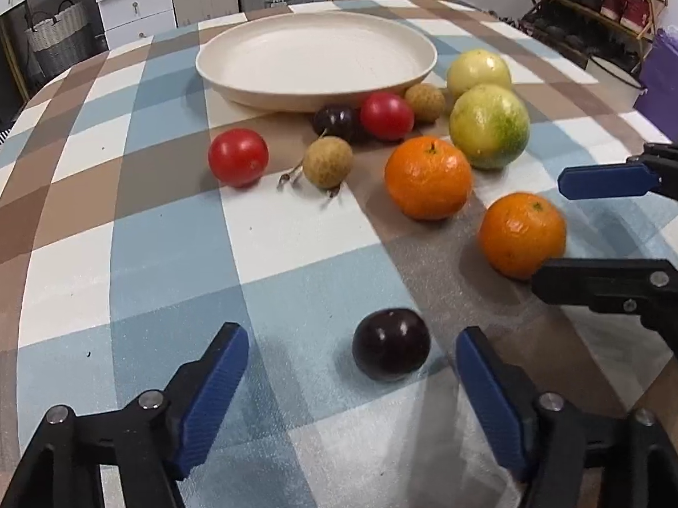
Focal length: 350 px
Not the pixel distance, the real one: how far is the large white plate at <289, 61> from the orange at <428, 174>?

8.2 inches

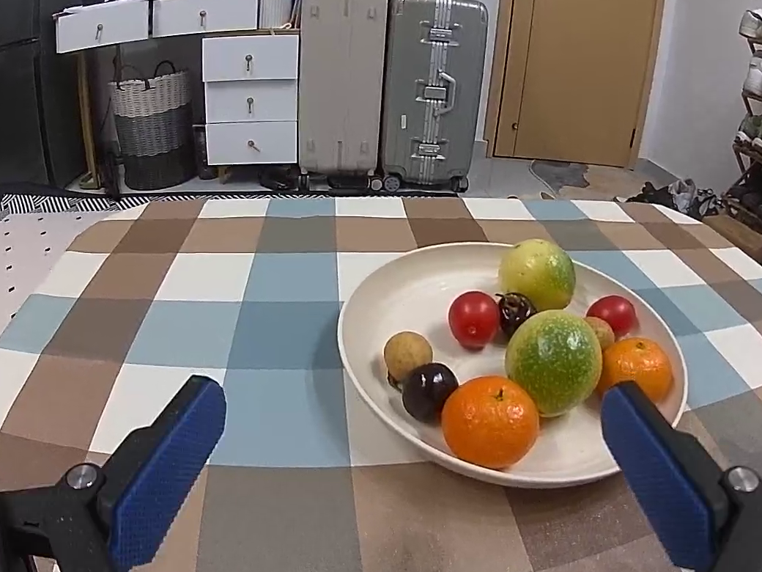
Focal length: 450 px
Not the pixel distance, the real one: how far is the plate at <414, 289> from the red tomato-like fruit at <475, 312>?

2.5 inches

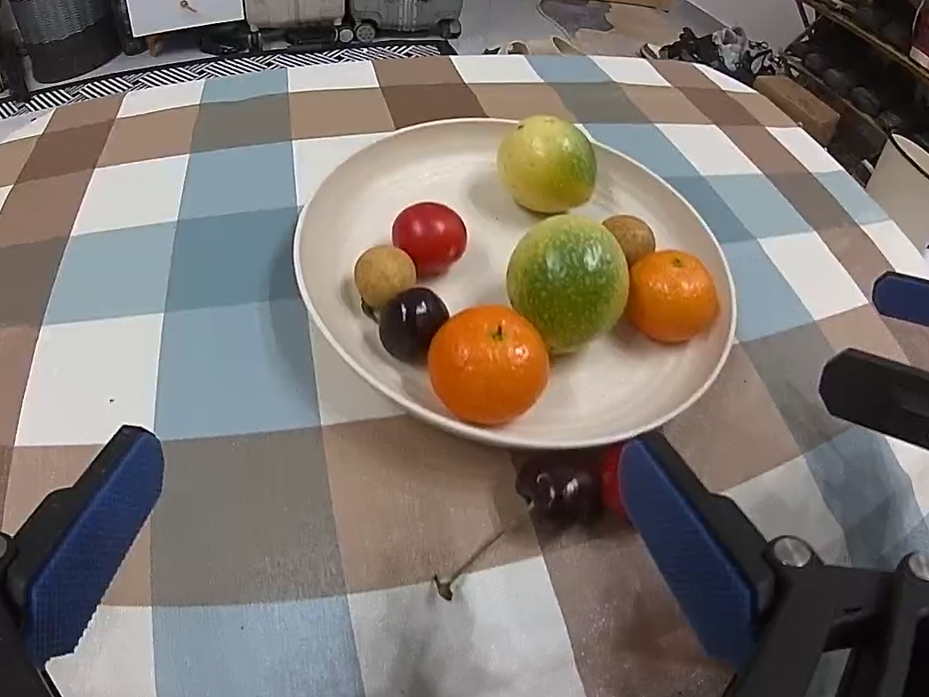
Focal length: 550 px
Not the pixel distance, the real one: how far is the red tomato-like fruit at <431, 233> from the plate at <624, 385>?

4.1 inches

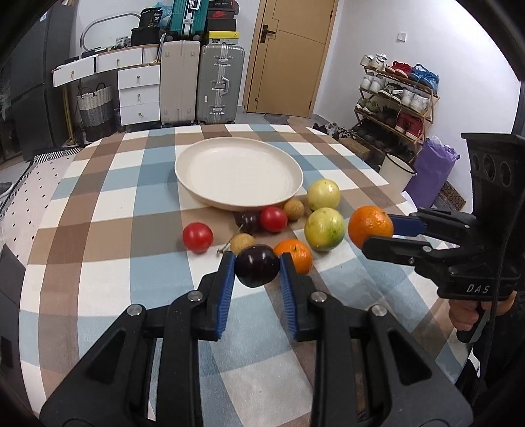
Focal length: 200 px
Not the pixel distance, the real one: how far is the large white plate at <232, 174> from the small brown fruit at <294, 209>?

5.0 inches

